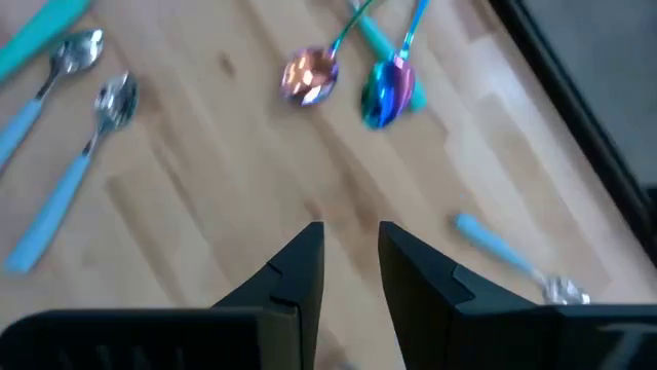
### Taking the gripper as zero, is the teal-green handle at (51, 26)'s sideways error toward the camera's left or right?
Left

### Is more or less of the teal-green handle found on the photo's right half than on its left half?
Less

